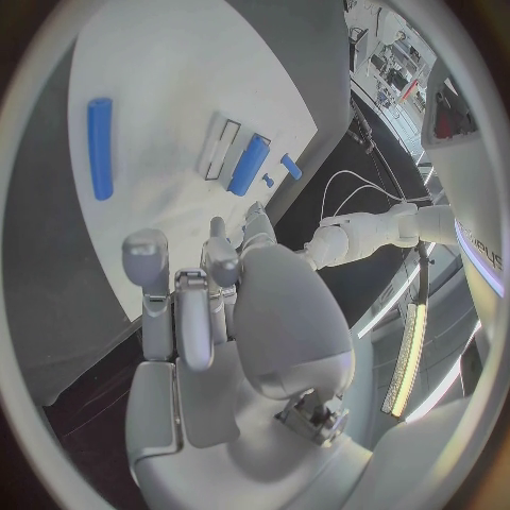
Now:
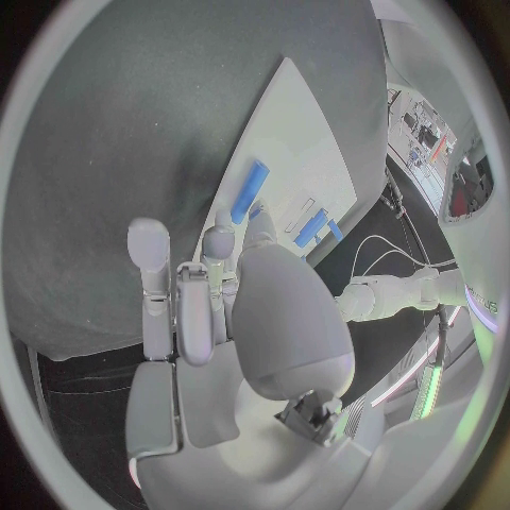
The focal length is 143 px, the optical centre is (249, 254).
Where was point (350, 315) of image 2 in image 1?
[322, 260]
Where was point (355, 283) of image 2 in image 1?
[325, 225]
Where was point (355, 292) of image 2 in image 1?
[326, 236]
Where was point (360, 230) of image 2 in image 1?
[327, 168]
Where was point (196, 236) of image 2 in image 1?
[86, 231]
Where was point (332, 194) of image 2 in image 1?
[276, 120]
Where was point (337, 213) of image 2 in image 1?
[292, 147]
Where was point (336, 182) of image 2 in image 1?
[278, 101]
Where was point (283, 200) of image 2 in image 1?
[188, 138]
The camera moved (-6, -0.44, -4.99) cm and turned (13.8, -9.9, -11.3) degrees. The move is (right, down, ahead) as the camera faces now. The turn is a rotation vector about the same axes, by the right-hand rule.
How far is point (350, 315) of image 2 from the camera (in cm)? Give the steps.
Match in image 1: (322, 260)
Lens distortion: too large to triangulate
Estimated depth: about 33.8 cm
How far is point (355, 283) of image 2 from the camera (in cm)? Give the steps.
Match in image 1: (325, 225)
Lens distortion: too large to triangulate
Estimated depth: about 38.2 cm
